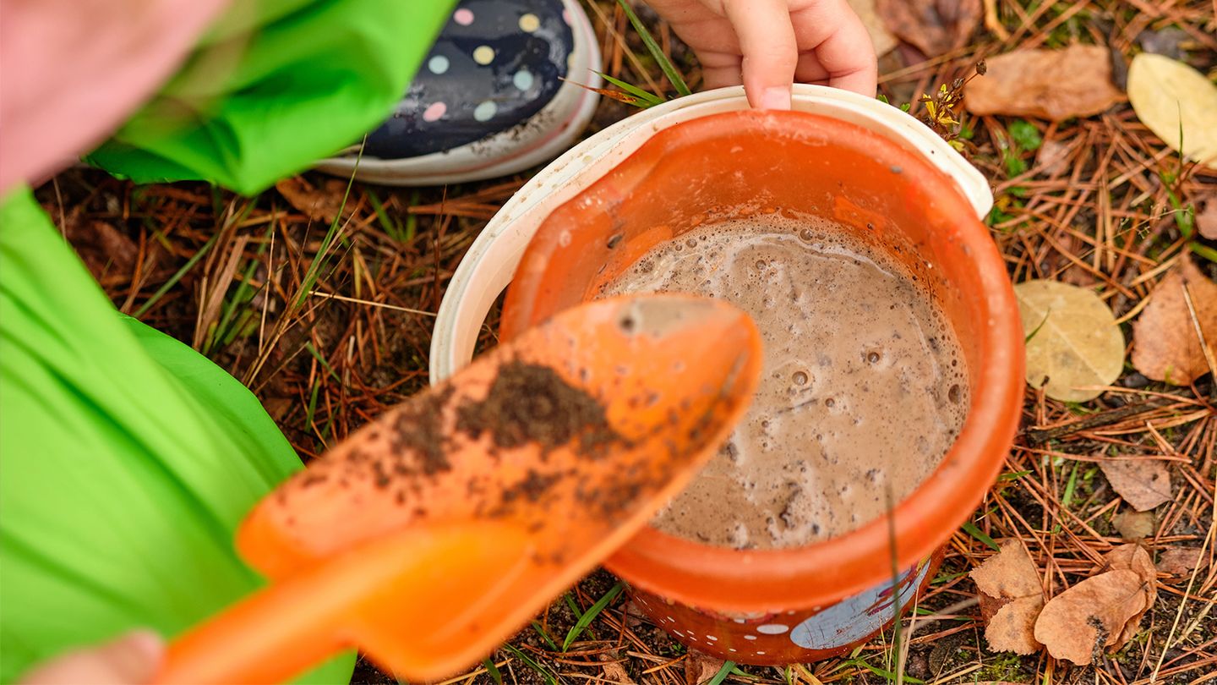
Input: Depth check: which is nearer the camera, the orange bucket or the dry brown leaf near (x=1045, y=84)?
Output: The nearer one is the orange bucket.
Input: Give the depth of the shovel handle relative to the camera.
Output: About 12.6in.
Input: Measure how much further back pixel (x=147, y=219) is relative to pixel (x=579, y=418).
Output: Pixel (x=147, y=219) is 6.2in farther back.
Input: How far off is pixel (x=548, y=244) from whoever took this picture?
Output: The depth is 15.3in.
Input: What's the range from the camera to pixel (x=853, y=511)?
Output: I'd say 15.9in.
